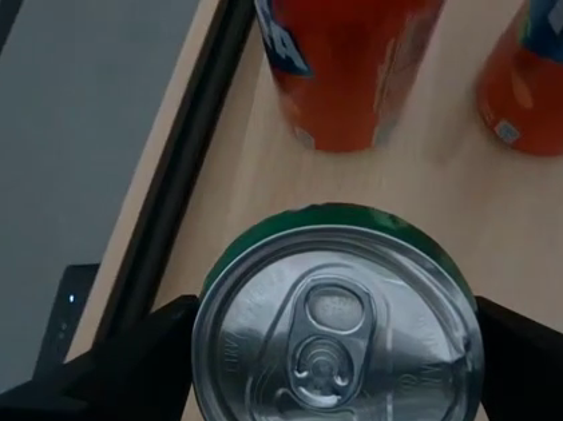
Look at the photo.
Input: In a straight line, how far is the lid at column 336, row 354 from the fingertips? Use mm.
Output: 26 mm
